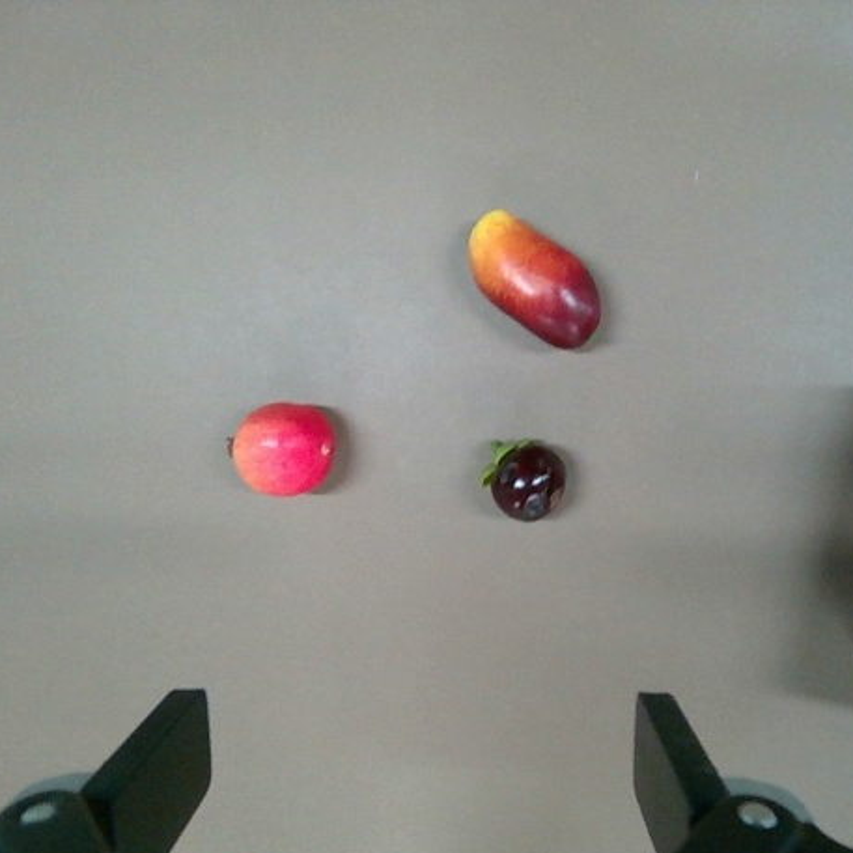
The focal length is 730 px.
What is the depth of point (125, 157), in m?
0.62
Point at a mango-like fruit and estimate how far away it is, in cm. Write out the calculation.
Position in the image: (525, 271)
Edge pixels: (471, 236), (598, 325)
Size in the image = sqrt((598 - 471)**2 + (325 - 236)**2) = 155 px
True size ~ 11.6 cm
Distance = focal length * true size / size in the image = 730 * 11.6 / 155 = 54.6 cm
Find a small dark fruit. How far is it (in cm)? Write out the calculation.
Position in the image: (525, 475)
Edge pixels: (513, 516), (537, 441)
Size in the image = sqrt((537 - 513)**2 + (516 - 441)**2) = 79 px
True size ~ 6.0 cm
Distance = focal length * true size / size in the image = 730 * 6.0 / 79 = 55.4 cm
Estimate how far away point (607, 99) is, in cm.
55.5
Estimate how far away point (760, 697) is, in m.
0.59
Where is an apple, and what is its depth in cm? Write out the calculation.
Position in the image: (284, 443)
Edge pixels: (230, 448), (335, 448)
Size in the image = 335 - 230 = 105 px
True size ~ 8.1 cm
Distance = focal length * true size / size in the image = 730 * 8.1 / 105 = 56.3 cm
